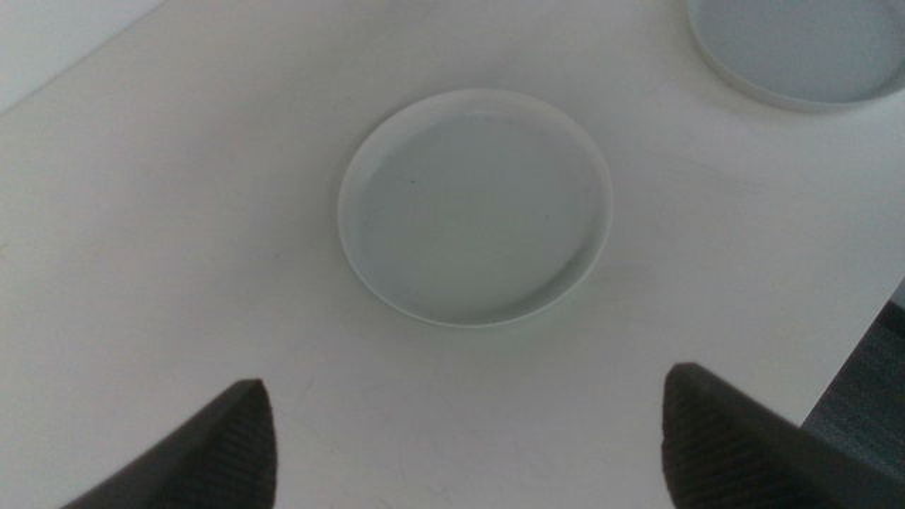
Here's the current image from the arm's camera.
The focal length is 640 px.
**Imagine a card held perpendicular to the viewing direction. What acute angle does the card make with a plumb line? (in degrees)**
61

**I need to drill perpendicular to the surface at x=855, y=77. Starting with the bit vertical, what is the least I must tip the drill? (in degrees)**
2

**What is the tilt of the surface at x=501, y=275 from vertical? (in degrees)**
87

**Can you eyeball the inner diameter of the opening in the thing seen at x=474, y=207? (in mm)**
184

